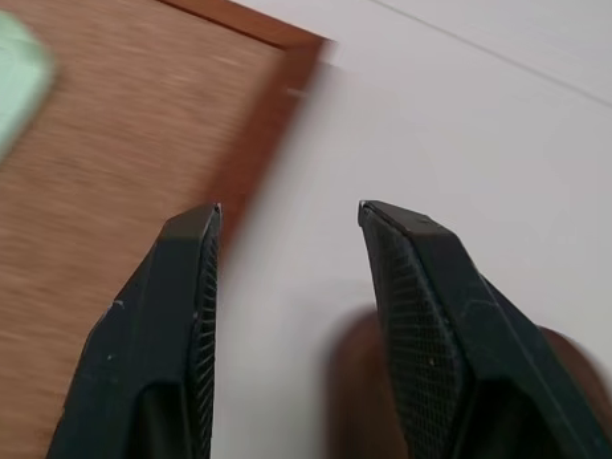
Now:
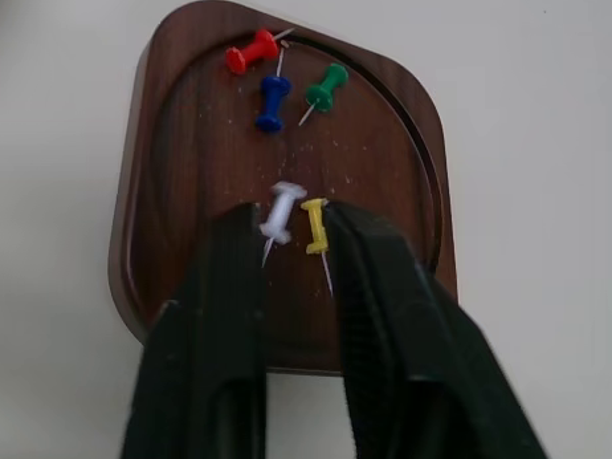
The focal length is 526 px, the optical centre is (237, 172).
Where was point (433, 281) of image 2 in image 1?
on the gripper
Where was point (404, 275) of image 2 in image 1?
on the gripper
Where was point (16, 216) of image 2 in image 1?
out of view
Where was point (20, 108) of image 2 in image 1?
out of view
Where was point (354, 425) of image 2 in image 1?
on the gripper
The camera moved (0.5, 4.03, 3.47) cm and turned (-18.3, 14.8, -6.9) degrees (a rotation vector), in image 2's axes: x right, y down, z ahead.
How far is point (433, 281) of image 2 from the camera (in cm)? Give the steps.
In image 1: it moves with the camera, so can't triangulate
Estimated depth ≈ 7.0 cm
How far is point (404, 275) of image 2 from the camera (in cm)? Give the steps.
In image 1: it moves with the camera, so can't triangulate
Estimated depth ≈ 7.0 cm
